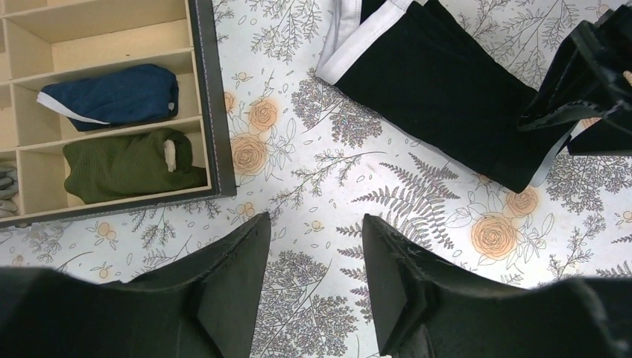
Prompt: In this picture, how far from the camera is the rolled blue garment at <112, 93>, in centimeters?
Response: Depth: 26.0 centimeters.

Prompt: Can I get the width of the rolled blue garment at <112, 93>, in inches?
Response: Around 1.7 inches, I'd say.

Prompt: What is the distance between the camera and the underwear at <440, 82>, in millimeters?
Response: Approximately 286 millimeters.

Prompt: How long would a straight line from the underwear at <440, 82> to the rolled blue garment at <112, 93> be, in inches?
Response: Around 11.0 inches.

